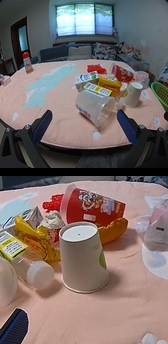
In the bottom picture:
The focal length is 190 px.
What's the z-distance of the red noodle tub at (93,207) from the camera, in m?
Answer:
That's 0.336 meters.
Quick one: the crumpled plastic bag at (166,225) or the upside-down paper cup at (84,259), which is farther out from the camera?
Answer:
The crumpled plastic bag is further away.
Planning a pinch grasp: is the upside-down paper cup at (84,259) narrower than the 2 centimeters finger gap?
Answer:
no
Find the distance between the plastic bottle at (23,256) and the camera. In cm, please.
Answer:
Close to 26.6 centimeters.
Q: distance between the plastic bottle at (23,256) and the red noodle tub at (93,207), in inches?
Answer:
Straight line: 6.0 inches.
